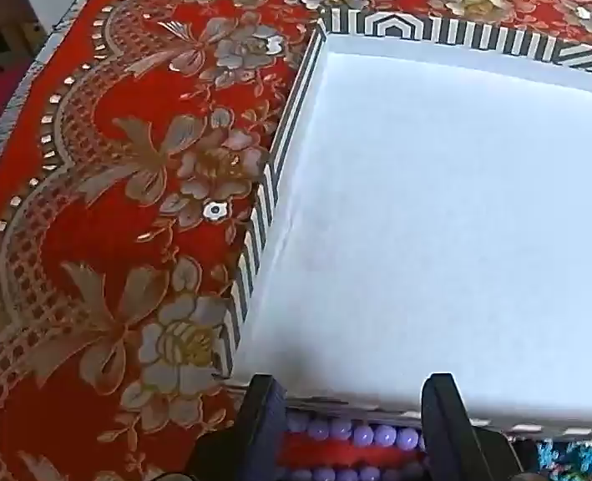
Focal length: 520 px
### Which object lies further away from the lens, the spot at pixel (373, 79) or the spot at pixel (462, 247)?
spot at pixel (373, 79)

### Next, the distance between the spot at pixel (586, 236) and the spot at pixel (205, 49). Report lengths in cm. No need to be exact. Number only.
27

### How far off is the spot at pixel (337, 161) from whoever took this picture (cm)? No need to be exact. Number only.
27

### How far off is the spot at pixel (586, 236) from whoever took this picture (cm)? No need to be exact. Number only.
23

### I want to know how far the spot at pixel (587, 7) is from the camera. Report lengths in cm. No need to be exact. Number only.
34

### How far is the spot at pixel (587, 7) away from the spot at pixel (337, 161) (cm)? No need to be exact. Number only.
27

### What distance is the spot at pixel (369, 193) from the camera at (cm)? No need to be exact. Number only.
26

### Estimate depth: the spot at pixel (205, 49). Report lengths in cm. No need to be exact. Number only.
34

